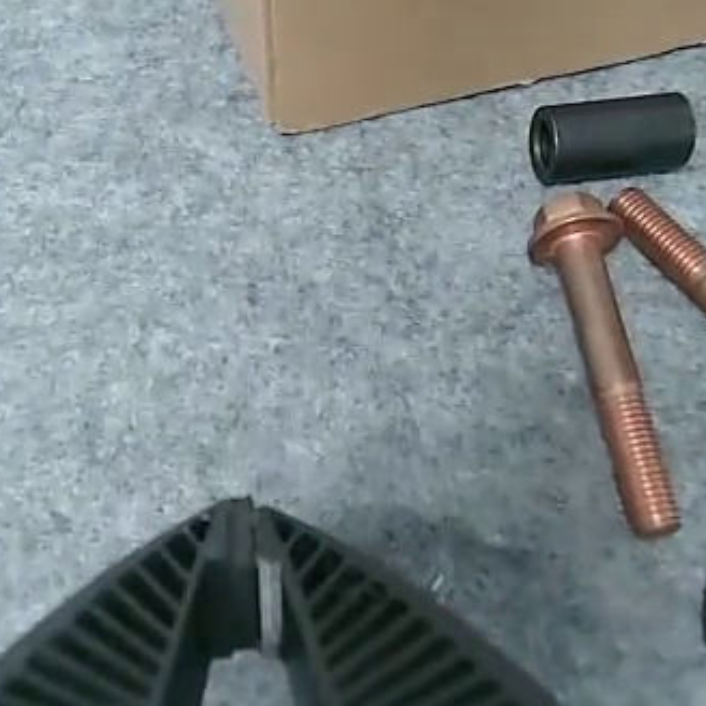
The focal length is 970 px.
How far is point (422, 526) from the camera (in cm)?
19.1
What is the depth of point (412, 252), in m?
0.224
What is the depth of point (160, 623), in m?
0.105
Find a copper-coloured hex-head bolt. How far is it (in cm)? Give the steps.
Position in the image: (577, 231)
Edge pixels: (565, 194), (635, 533)
Size in the image = √((635 − 565)² + (533 − 194)²) = 346 px
Physical size ≈ 7.4 cm
Depth = focal length × physical size ÷ size in the image = 970 × 7.4 ÷ 346 = 20.7 cm
